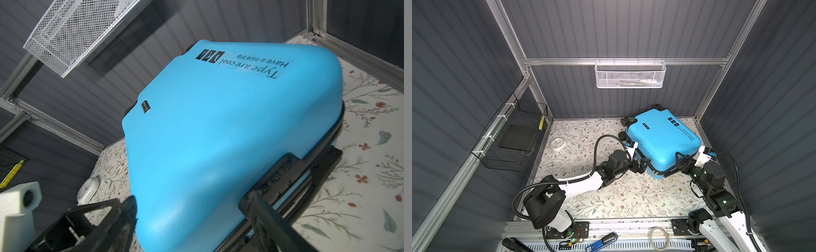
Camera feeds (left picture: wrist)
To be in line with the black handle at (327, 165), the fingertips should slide 0.187 m right.
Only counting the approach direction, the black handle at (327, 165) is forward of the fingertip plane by 0.087 m.
